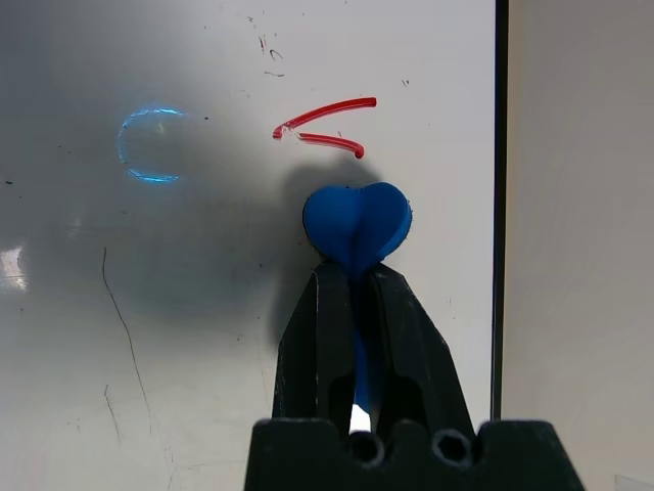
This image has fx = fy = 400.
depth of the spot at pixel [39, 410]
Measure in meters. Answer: Roughly 0.116 m.
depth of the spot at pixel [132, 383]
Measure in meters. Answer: Roughly 0.125 m.
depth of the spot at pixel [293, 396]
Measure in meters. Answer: Roughly 0.078 m.
